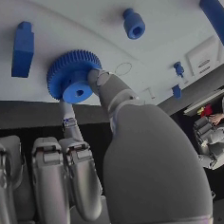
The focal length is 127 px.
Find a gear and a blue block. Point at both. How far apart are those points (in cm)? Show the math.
Gear: pixel (73, 77), depth ≈ 11.9 cm
Blue block: pixel (23, 50), depth ≈ 5.9 cm
Difference across the image ≈ 1.6 cm
Depth difference = 11.9 - 5.9 = 6.0 cm
Straight-line distance = √(difference across the image² + depth difference²) = √(1.6² + 6.0²) = 6.2 cm
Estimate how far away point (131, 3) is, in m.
0.067
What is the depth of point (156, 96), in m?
0.292
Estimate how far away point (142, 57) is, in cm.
12.8
